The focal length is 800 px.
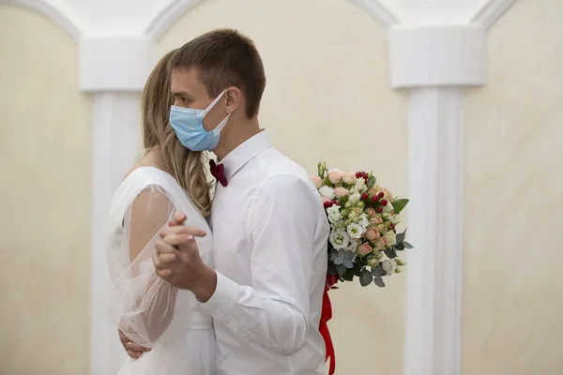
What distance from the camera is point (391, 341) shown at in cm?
418

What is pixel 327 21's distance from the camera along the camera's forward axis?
4188 millimetres

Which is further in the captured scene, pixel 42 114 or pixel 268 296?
pixel 42 114

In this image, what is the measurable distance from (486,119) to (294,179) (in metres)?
2.17

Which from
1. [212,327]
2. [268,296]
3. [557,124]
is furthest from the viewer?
[557,124]

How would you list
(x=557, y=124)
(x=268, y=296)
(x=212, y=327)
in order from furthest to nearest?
(x=557, y=124), (x=212, y=327), (x=268, y=296)

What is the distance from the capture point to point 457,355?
4.11 meters

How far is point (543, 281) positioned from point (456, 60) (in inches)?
47.4

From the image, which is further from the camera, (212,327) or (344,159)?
(344,159)

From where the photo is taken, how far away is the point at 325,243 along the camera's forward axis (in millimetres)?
2367

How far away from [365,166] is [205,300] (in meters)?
2.36

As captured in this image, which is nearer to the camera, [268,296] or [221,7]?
[268,296]

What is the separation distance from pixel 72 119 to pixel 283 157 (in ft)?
8.21

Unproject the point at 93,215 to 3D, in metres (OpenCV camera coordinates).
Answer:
(-1.06, 0.16, 4.49)

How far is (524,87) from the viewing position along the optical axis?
13.2 feet

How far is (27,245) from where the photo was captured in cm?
461

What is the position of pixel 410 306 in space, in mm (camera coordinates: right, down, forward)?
(668, 615, 4121)

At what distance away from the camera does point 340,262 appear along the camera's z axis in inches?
103

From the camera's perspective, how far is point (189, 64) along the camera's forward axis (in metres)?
2.28

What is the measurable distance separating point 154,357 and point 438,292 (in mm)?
2073

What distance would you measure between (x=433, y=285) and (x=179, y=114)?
7.09 feet

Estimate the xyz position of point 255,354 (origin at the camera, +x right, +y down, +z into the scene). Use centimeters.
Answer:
(-7, 48, 227)

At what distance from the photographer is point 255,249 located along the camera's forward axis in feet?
6.92
